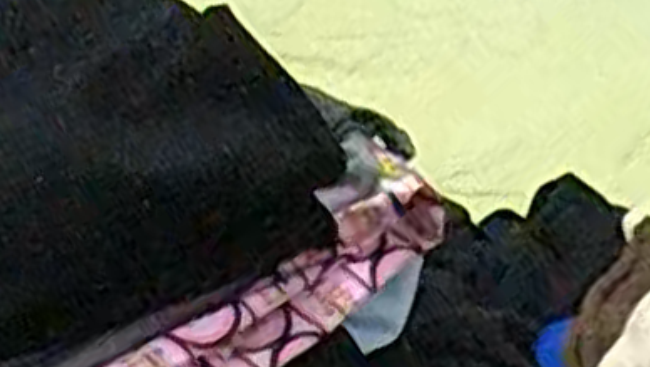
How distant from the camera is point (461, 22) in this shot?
1.24 m

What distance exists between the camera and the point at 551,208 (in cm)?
85.0

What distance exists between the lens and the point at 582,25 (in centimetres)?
121.4

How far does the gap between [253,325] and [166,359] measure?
0.171ft

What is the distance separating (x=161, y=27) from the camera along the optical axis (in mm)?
602

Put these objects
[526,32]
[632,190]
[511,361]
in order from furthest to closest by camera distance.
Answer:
[526,32] > [632,190] > [511,361]

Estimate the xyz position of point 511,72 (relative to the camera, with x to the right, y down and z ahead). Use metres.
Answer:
(0.177, -0.106, 1.160)

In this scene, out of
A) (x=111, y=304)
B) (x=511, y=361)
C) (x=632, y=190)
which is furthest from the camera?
(x=632, y=190)

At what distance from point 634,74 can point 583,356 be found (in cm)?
50.3

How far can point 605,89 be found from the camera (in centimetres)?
111.7

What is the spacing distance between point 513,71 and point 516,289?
0.37 meters

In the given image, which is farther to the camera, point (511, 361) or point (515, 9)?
point (515, 9)

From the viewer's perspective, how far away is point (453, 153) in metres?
1.05

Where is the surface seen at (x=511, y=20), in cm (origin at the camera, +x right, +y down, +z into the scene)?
(18.8, -16.5, 123.2)

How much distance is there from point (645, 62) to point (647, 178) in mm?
178

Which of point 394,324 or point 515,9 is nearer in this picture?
point 394,324

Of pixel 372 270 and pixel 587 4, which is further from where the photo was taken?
pixel 587 4

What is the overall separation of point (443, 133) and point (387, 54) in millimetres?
161

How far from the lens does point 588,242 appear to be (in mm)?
843

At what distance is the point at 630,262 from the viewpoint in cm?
77.8

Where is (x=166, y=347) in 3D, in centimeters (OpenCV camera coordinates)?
(-7.5, 7.8, 56.2)

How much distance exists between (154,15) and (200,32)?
0.084ft

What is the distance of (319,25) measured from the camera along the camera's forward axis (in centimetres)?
123.5
